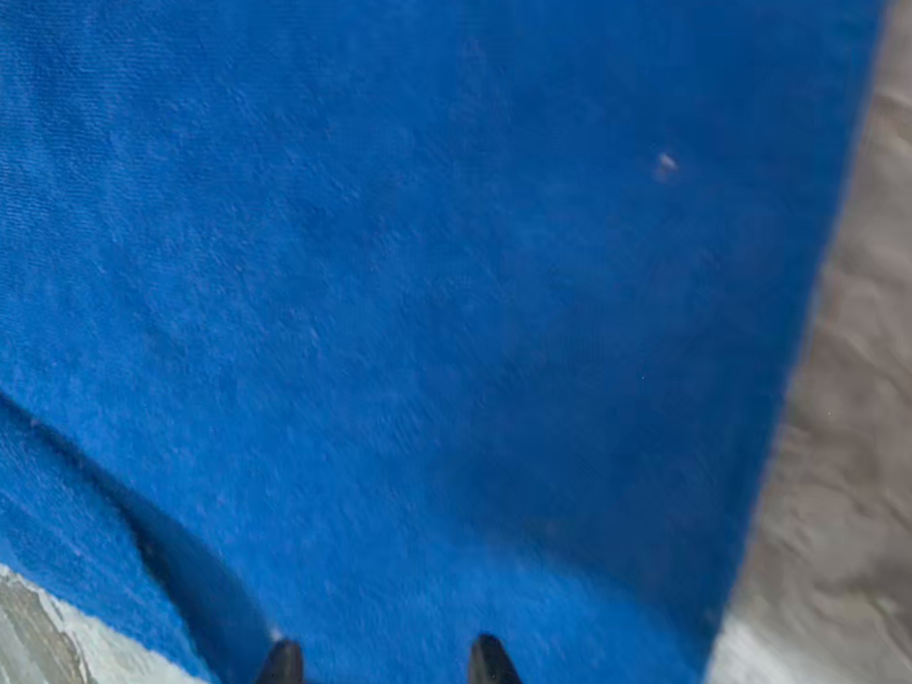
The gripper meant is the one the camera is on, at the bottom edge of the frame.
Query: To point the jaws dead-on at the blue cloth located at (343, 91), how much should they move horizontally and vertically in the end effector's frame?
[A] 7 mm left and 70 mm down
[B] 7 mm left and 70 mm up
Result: [B]
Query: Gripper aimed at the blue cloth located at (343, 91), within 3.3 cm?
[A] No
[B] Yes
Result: [A]
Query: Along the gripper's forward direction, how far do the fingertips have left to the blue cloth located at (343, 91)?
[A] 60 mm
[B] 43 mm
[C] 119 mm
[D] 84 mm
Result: [A]
